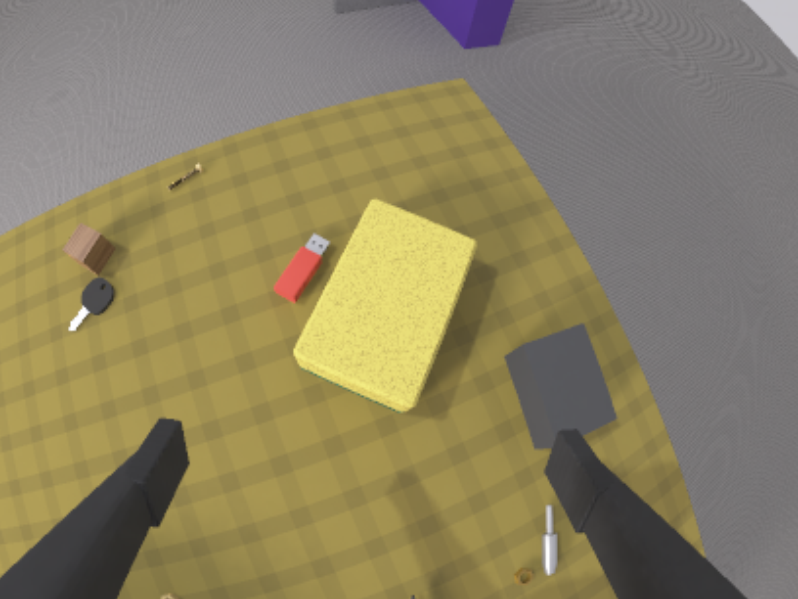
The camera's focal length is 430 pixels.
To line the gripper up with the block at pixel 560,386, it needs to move 11 cm right.
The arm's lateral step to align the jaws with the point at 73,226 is 22 cm left.
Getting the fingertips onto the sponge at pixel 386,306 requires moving 1 cm right, 1 cm up and 11 cm forward.
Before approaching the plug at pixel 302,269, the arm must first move 4 cm left and 1 cm up.
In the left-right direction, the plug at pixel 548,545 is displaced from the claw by 11 cm right.
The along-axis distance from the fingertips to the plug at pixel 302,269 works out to 15 cm.
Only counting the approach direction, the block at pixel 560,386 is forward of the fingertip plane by 9 cm.
